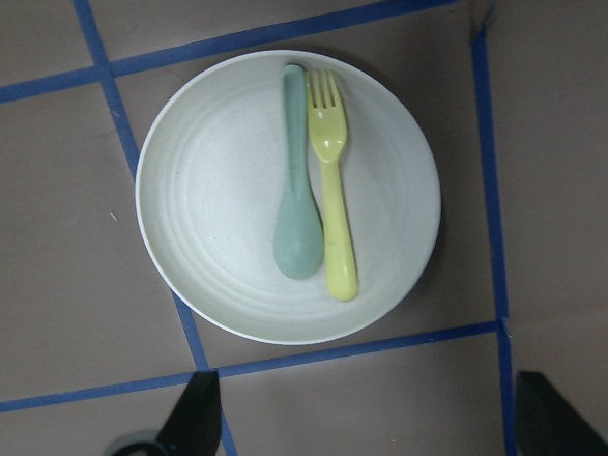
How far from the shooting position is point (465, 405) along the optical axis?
386 millimetres

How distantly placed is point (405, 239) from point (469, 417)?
0.549 ft

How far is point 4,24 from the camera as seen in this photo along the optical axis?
296 millimetres

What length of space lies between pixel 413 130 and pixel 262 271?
144 mm

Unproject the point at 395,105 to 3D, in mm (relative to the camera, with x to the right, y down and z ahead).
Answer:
(59, -79, 308)

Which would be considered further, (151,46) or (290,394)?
(290,394)

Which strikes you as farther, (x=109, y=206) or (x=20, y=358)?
(x=20, y=358)

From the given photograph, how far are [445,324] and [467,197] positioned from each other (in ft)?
0.331

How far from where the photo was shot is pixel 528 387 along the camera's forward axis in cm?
13.4

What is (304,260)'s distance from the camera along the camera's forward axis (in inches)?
13.58

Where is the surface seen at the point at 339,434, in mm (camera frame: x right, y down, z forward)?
(29, 171, 397)

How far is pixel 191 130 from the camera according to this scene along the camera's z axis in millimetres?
312

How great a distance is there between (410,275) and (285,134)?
13.6cm

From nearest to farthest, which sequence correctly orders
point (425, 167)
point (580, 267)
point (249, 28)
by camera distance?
point (249, 28) → point (425, 167) → point (580, 267)

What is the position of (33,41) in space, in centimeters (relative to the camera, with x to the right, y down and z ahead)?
(-16.7, -11.5, 29.9)

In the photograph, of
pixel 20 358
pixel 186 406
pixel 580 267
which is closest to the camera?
pixel 186 406

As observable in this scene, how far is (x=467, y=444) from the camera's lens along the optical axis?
39.9cm

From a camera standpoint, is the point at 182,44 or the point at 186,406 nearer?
the point at 186,406

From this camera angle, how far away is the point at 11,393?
386mm

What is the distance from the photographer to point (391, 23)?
293 mm

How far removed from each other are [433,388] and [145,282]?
237 millimetres

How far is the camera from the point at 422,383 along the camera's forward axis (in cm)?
37.9

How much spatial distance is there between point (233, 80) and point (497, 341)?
0.893 ft
